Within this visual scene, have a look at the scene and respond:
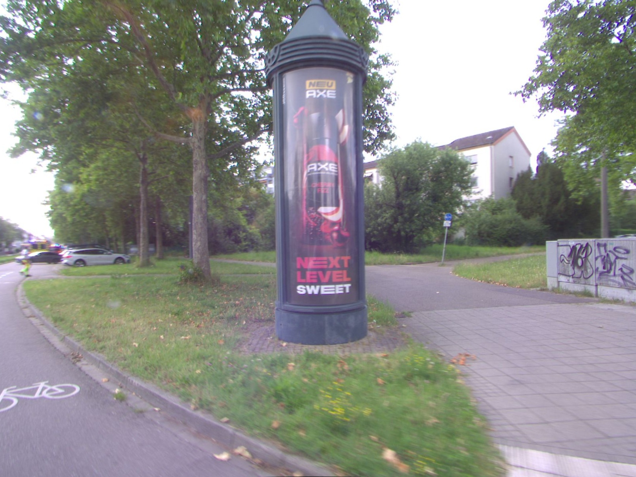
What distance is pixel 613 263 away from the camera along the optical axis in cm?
932

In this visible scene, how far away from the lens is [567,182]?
139 feet

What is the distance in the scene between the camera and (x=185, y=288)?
11319 millimetres

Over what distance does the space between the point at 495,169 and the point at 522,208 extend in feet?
18.8

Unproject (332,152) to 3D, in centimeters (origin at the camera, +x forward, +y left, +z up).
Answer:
(584, -21, 124)

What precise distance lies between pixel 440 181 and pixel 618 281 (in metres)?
21.2

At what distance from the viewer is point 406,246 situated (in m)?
31.1

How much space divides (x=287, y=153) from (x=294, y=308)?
2.27m

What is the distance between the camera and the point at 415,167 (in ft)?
91.4

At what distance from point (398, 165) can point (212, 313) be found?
20978 millimetres

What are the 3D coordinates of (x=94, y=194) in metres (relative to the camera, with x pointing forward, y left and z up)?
(28.65, 16.52, 3.13)

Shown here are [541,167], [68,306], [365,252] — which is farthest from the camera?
[541,167]

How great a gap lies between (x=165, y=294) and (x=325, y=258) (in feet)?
20.5

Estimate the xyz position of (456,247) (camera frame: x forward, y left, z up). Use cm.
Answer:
(3442, -1218, -72)

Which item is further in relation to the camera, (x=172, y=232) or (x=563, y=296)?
(x=172, y=232)

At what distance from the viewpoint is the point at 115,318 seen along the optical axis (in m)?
7.47

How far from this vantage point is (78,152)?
17.1 meters

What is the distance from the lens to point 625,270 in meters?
9.07

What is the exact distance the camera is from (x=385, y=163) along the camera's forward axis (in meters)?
27.7

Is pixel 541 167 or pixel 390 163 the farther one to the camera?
pixel 541 167

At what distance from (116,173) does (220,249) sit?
12754mm

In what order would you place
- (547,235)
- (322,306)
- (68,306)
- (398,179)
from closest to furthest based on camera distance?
(322,306)
(68,306)
(398,179)
(547,235)

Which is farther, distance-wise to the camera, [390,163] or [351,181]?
[390,163]
